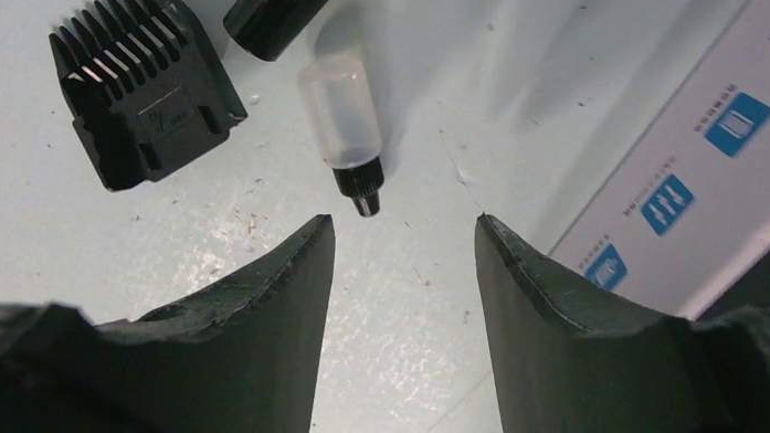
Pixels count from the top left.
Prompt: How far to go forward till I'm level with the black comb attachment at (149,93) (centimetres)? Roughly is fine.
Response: 3 cm

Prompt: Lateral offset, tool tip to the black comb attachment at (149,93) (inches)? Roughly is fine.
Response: 3 in to the left

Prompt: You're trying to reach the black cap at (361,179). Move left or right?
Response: left

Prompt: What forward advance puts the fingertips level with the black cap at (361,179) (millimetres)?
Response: 14 mm

